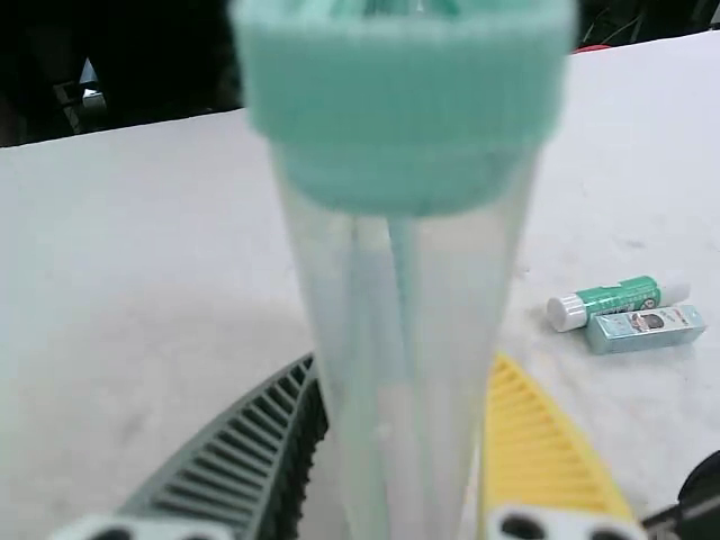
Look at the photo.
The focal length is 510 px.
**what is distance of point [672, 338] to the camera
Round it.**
28 cm

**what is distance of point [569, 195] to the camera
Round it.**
38 cm

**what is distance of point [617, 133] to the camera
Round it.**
44 cm

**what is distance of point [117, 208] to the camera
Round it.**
37 cm

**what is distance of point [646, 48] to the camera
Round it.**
56 cm

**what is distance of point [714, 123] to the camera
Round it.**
45 cm

